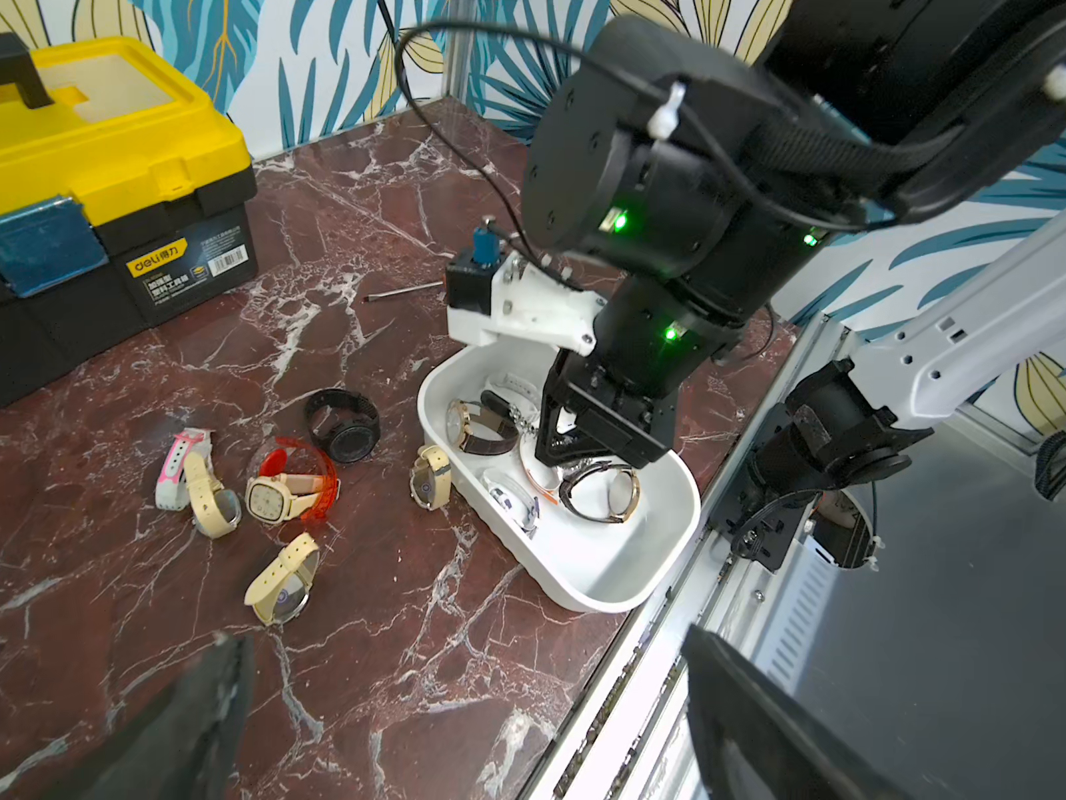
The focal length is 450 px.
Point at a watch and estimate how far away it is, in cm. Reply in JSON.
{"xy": [350, 440], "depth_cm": 40.1}
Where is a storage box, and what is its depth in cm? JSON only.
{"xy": [43, 185], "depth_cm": 32.1}
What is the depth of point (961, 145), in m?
0.130
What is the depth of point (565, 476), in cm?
41.3
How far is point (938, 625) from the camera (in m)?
0.417
